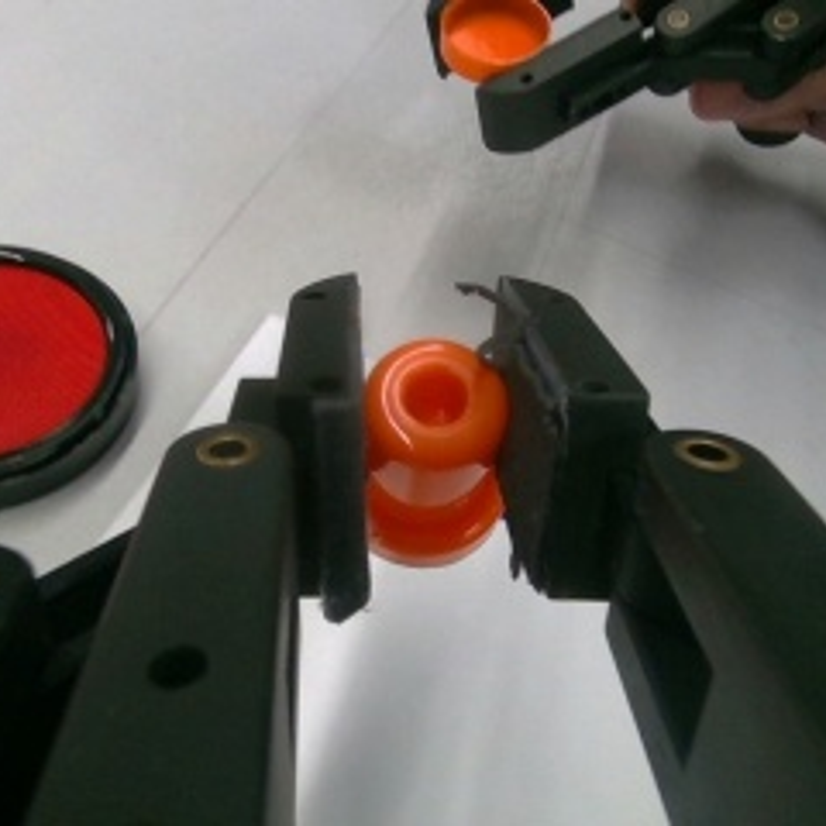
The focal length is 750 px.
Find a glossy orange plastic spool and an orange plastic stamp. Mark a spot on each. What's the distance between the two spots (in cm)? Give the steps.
Glossy orange plastic spool: at (431, 387), depth: about 9.8 cm
Orange plastic stamp: at (473, 49), depth: about 18.0 cm
Offset across the image: about 8.6 cm
Depth offset = 18.0 - 9.8 = 8.2 cm
Straight-line distance = sqrt(offset across the image^2 + depth offset^2) = sqrt(8.6^2 + 8.2^2) = 11.9 cm
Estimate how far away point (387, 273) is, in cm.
22.4
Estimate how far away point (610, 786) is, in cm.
15.3
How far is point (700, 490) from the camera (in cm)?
6.6
